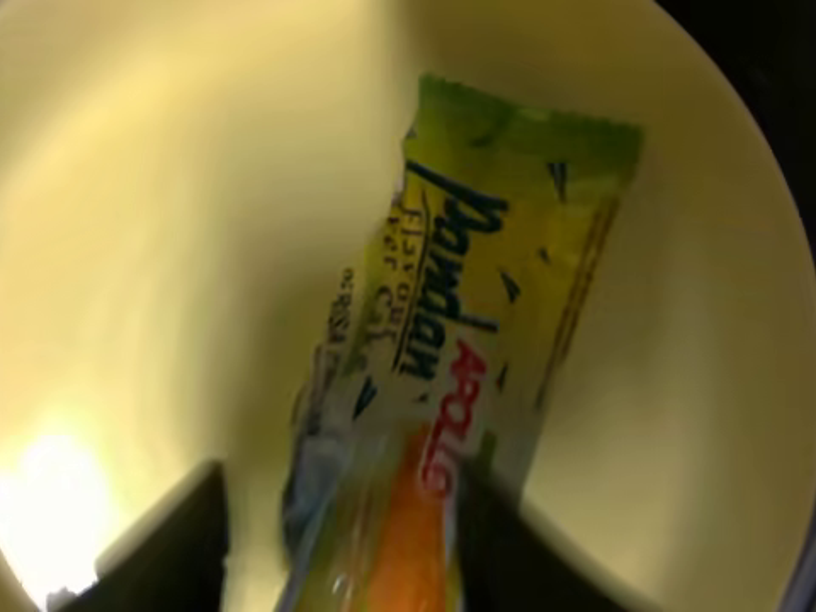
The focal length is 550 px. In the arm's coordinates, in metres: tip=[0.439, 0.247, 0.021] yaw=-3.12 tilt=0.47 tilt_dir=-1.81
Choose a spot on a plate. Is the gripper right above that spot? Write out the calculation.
Plate: at (111, 203)
Where the gripper would land: (326, 493)
Gap right in the picture ≈ -0.042 m
Gap up in the picture ≈ 0.056 m
Picture right, in the arm's axes = (cos(yaw), sin(yaw)) = (cos(-3.12), sin(-3.12)) = (-1.000, -0.022)
Picture up, in the arm's axes = (-sin(yaw), cos(yaw)) = (0.022, -1.000)
Move = gap right × picture right + gap up × picture up = -0.042 × (-1.000, -0.022) + 0.056 × (0.022, -1.000) = (0.043, -0.055) m
New position = tip + move = (0.439, 0.247) + (0.043, -0.055) = (0.482, 0.192) m
Distance to move = √(0.043² + (-0.055)²) = 0.070 m
Lined up (within 0.02 m)? 0.070 ≥ 0.02, so no
